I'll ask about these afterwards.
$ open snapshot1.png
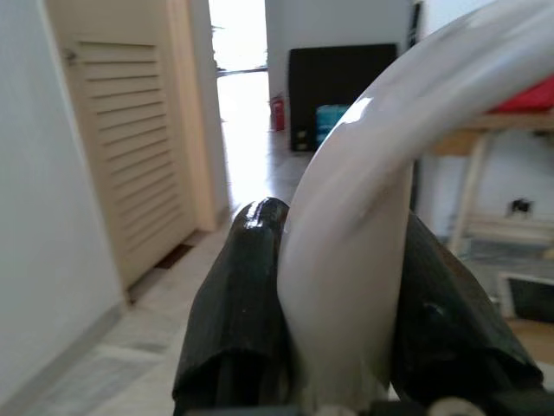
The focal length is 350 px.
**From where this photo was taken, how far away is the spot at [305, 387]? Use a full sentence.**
Measured from the camera, the spot at [305, 387] is 0.062 metres away.

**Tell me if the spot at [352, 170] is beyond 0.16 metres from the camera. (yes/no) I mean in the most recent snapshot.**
No.

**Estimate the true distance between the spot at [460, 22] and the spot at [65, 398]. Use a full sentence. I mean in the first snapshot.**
The distance from the spot at [460, 22] to the spot at [65, 398] is 1.237 metres.

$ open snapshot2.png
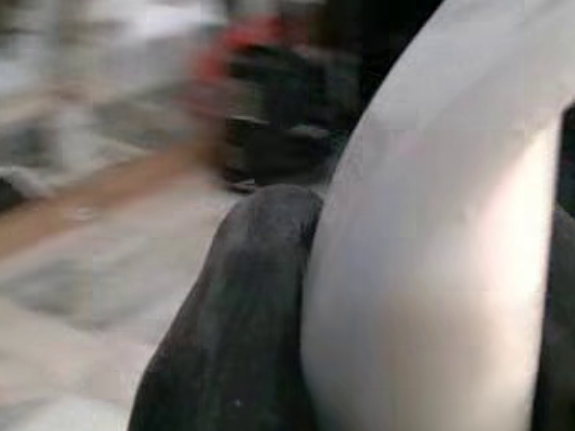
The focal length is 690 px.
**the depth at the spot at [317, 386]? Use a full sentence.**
The depth of the spot at [317, 386] is 0.061 metres.

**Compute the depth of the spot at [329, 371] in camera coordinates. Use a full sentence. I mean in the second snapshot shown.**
From the look of it, the spot at [329, 371] is 0.061 metres from the camera.

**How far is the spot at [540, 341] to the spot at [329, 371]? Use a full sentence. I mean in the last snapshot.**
Measured in 3D, the distance from the spot at [540, 341] to the spot at [329, 371] is 0.020 metres.

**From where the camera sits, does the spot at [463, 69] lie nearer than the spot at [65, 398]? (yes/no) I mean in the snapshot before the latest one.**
Yes.

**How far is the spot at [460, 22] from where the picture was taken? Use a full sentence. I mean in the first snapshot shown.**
The camera is separated from the spot at [460, 22] by 0.069 metres.

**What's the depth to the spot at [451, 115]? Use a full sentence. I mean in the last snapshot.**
The spot at [451, 115] has a depth from the camera of 0.074 metres.

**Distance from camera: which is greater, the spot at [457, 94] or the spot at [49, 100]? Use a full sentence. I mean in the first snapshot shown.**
Comparing how far the spot at [457, 94] and the spot at [49, 100] are from the camera, the farther is the spot at [49, 100].

